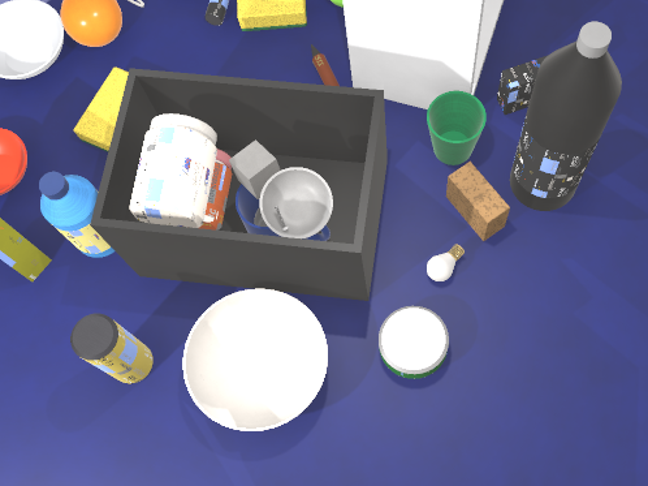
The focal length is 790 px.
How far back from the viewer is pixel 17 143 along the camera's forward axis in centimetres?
111.5

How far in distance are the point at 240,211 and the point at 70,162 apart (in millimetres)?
308

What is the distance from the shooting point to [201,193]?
0.910 meters

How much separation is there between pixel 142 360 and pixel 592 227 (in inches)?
23.18

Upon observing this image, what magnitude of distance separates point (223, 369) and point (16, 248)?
0.290 m

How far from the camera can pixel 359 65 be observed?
41.61 inches

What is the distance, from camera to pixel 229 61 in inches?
45.55

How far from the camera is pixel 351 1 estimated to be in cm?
94.1

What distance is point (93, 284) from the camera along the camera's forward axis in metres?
1.051

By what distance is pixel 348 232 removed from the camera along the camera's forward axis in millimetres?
1039

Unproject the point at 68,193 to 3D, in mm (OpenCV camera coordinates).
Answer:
(-296, -56, 950)

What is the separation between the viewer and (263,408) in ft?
3.143

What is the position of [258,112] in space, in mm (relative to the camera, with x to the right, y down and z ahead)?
(-80, -158, 993)

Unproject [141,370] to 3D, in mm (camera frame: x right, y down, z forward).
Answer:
(-221, 155, 970)

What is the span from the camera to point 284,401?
37.70 inches
